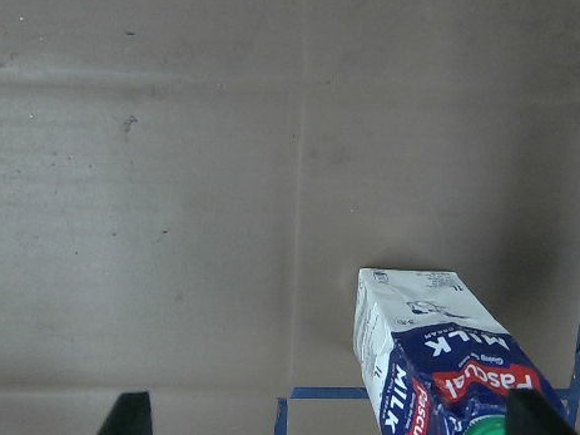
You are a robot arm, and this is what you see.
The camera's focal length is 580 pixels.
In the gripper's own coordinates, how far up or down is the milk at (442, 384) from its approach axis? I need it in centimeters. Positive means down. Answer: 4.6
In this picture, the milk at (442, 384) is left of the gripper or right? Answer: right
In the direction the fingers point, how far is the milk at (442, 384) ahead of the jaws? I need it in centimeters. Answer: 12.0
